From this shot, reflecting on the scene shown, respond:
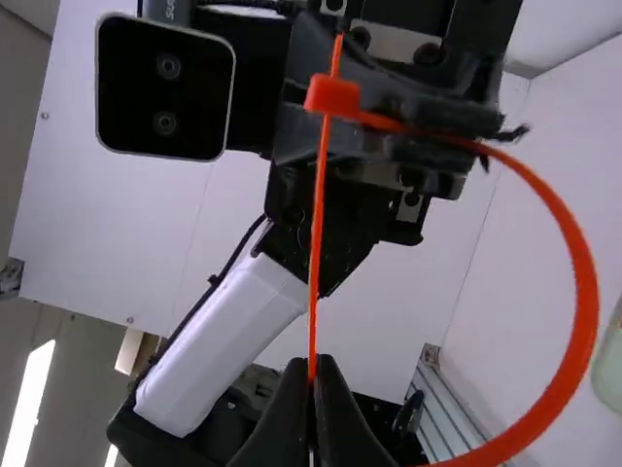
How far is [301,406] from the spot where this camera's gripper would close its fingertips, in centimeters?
2.7

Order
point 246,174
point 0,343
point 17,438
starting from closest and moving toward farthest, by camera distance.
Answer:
1. point 246,174
2. point 0,343
3. point 17,438

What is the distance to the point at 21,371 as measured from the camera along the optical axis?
7.630ft

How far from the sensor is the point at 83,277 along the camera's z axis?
82.0 centimetres

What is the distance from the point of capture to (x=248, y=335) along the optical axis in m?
0.267

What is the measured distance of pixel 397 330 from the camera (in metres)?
0.853

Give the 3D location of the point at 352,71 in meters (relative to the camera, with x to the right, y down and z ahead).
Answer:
(0.008, -0.034, 0.078)

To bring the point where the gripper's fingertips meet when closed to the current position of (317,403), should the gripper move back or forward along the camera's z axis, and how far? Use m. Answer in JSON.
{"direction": "back", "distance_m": 0.024}

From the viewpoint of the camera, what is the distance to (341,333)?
2.791ft

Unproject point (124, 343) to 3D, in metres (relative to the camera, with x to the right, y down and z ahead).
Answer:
(-1.376, 0.777, 2.780)

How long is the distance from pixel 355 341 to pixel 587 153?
56.0 cm

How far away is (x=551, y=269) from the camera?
58.0 cm

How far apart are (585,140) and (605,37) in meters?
0.192

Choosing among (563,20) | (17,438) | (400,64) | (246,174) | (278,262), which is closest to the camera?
(400,64)

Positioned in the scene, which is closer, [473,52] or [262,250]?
[473,52]

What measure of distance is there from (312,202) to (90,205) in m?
0.817

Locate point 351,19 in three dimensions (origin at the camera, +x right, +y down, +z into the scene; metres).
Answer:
(0.011, -0.063, 0.110)

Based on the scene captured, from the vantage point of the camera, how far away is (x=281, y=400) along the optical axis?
7.0 centimetres

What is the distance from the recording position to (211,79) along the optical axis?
0.127 metres

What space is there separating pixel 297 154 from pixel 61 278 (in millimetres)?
899

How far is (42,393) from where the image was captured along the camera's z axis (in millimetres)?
2519

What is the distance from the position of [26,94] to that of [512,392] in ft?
6.867

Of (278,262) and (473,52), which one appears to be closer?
(473,52)

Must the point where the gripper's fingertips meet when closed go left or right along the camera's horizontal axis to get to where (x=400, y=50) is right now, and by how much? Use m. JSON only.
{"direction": "right", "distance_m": 0.026}

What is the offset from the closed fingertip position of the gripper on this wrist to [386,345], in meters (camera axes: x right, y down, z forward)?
(0.166, 0.208, 0.762)

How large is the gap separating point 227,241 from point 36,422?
2.667 metres
